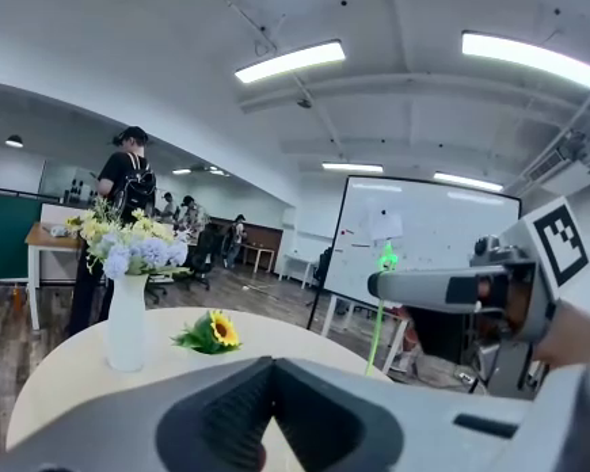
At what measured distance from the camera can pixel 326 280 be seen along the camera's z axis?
1478 millimetres

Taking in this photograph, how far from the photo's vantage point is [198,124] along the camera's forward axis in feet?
9.114

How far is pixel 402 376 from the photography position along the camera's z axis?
1.811 metres

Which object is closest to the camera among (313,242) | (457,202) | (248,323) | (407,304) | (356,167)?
(407,304)

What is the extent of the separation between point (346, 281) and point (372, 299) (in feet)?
0.702

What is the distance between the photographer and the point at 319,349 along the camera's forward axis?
0.717m

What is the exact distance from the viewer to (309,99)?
237.3cm

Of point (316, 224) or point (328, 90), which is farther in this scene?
point (316, 224)

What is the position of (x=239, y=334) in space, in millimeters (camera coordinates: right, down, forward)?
(-199, 358, 673)

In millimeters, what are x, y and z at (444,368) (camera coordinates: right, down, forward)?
(1985, 1647, 2044)

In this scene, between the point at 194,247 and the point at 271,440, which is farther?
the point at 194,247

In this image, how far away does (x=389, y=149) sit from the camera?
3678 mm

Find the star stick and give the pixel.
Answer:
(380, 315)

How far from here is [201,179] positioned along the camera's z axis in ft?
17.113

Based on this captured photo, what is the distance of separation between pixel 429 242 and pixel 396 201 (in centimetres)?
33.9

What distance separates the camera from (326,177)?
5228mm

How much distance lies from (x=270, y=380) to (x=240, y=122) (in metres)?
4.155

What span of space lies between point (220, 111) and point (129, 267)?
3587 millimetres
